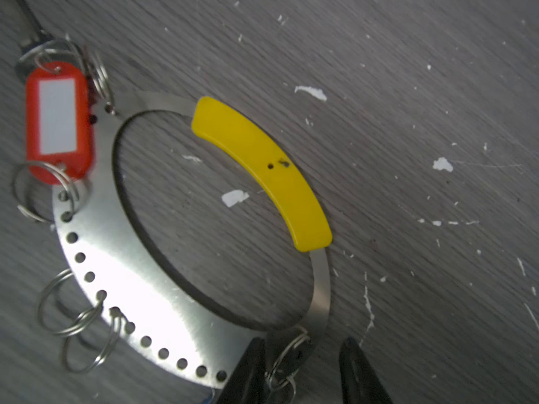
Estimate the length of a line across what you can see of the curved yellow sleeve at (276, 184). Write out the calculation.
Real size: about 8.3 cm
Edge pixels: (201, 99), (329, 244)
Size in pixels = sqrt((329 - 201)^2 + (244 - 99)^2) = 193 px
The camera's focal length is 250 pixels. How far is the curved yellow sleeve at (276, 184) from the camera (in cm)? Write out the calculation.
Depth = focal length * real size / size in pixels = 250 * 8.3 / 193 = 10.8 cm
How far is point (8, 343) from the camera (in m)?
0.098
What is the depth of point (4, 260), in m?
0.100
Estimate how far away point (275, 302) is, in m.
0.114
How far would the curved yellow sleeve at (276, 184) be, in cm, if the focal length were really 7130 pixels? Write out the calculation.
Depth = focal length * real size / size in pixels = 7130 * 8.3 / 193 = 306.6 cm
